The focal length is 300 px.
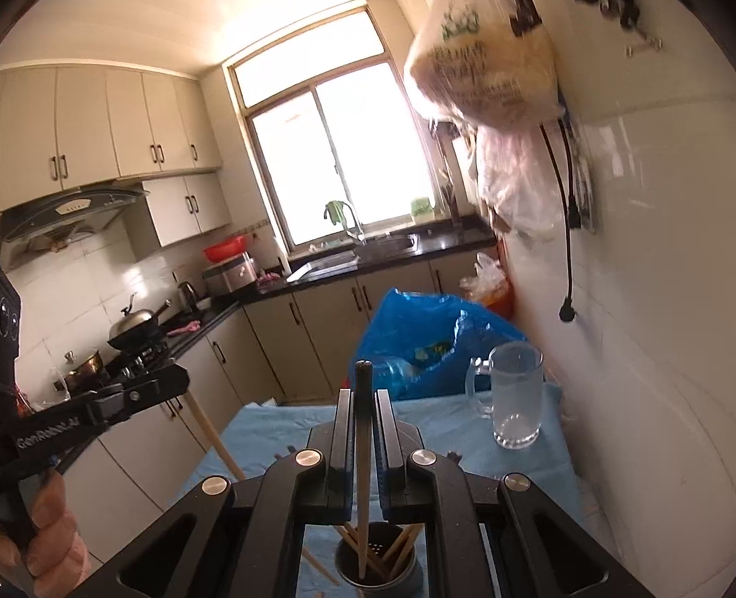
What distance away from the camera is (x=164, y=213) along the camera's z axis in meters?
1.442

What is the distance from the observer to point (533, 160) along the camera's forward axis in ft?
1.519

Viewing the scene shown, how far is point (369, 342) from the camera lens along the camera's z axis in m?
0.791

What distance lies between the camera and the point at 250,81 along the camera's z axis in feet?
5.701

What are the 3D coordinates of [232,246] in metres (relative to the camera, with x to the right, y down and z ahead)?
(-0.925, -0.372, 1.914)

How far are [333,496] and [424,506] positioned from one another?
2.4cm

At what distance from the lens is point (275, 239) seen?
2021mm

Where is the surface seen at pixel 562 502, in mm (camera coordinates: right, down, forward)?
(258, 257, 264)

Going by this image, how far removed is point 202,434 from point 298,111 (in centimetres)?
208.8

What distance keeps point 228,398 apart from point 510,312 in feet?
4.667

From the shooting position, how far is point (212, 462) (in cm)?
51.4

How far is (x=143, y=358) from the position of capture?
3.641 ft

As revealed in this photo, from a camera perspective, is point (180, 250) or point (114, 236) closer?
point (114, 236)

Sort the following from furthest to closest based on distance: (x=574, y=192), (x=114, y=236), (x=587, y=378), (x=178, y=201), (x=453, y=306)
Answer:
(x=178, y=201), (x=114, y=236), (x=453, y=306), (x=587, y=378), (x=574, y=192)

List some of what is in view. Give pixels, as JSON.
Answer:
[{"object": "glass mug", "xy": [516, 398]}, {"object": "cup", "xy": [403, 582]}]

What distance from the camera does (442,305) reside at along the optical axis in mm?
786

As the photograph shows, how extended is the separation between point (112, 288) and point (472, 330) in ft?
5.992

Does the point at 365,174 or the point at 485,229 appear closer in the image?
the point at 485,229
